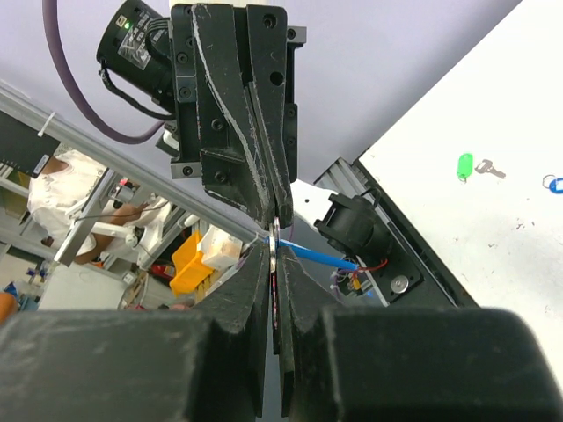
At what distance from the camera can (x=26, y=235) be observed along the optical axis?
8.434 ft

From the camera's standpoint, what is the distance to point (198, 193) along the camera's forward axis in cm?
77.6

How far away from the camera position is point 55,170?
1.276m

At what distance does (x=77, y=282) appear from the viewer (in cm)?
257.8

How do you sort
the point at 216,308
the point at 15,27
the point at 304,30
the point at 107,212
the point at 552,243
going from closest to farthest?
the point at 216,308, the point at 304,30, the point at 552,243, the point at 15,27, the point at 107,212

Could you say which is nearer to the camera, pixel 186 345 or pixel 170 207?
pixel 186 345

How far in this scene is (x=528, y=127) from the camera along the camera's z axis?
0.519m

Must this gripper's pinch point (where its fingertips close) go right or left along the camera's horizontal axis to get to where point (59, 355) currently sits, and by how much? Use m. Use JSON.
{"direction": "left", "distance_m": 0.017}

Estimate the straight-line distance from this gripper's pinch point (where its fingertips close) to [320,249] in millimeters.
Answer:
594

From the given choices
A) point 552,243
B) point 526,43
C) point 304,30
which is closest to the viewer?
point 304,30

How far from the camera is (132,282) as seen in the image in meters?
2.787

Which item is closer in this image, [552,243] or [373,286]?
[552,243]

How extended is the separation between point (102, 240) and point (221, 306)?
1.505 m

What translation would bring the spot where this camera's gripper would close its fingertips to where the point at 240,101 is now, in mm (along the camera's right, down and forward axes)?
(-16, -70, 16)

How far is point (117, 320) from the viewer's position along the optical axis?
0.107ft

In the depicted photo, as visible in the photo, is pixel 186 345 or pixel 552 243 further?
pixel 552 243

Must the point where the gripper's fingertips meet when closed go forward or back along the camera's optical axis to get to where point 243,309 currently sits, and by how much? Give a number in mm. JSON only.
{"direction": "back", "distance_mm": 70}

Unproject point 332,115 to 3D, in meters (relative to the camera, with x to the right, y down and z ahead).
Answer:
(0.117, -0.207, 0.761)

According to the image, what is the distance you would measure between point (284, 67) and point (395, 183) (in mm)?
532

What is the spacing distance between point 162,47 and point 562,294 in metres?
0.483

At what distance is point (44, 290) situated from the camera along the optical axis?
2.388 m

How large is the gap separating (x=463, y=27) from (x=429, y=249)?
48.3 centimetres

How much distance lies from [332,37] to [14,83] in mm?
570

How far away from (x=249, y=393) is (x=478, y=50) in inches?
31.49

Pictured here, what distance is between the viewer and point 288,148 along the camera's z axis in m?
0.218

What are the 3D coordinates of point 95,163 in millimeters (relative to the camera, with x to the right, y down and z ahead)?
(-728, -181, 1359)

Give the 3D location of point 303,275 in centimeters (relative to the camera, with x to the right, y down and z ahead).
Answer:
(0.7, 2.0, 10.6)
